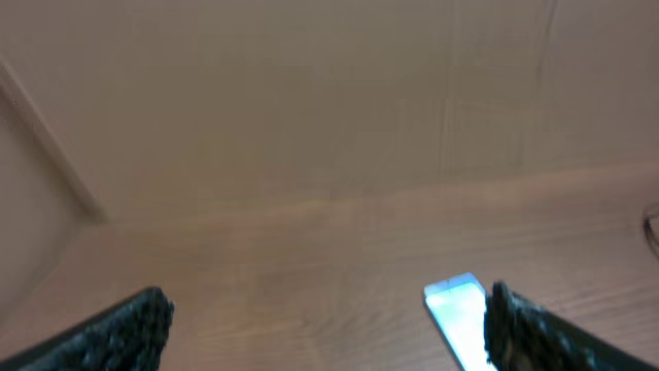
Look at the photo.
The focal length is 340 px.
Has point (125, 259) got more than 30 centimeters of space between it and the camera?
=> Yes
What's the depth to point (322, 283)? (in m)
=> 0.489 meters
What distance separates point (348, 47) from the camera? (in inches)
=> 19.7 inches
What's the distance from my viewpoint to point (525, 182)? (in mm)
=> 597 millimeters
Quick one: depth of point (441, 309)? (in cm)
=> 42.0 centimeters
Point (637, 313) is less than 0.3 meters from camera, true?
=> No
